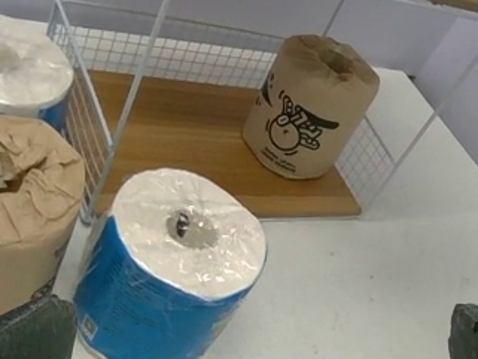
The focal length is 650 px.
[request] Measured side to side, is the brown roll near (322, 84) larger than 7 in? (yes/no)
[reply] No
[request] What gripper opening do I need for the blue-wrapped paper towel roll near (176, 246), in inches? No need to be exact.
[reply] Approximately 4 in
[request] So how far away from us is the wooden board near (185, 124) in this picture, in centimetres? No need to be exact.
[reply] Approximately 65 cm
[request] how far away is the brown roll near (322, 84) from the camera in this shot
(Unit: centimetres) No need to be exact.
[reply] Approximately 59 cm
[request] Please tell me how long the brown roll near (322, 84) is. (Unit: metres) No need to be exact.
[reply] Approximately 0.14 m
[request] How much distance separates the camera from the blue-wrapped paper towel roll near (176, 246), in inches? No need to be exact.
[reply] Approximately 16 in
